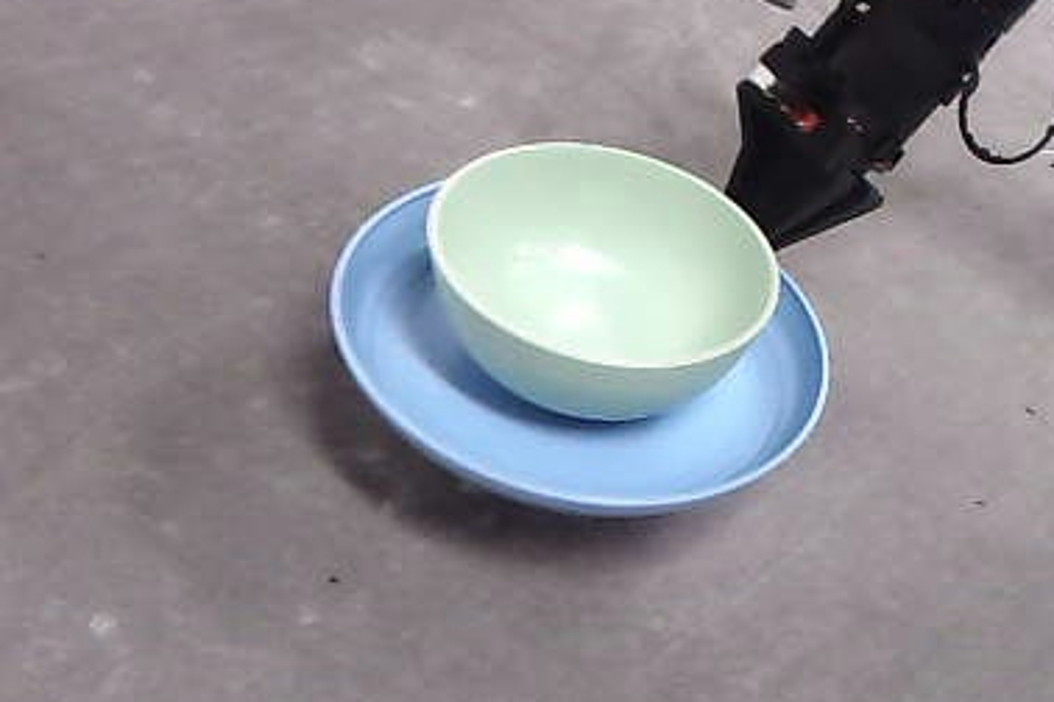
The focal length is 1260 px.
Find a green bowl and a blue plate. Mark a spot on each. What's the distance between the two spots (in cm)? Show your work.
Green bowl: at (603, 282), depth ≈ 56.2 cm
Blue plate: at (665, 463), depth ≈ 52.2 cm
Gap across the image ≈ 8.6 cm
Depth gap = 56.2 - 52.2 = 4.0 cm
Straight-line distance = √(gap across the image² + depth gap²) = √(8.6² + 4.0²) = 9.5 cm
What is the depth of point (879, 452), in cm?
59.1
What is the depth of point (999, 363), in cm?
65.9
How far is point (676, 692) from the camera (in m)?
0.47
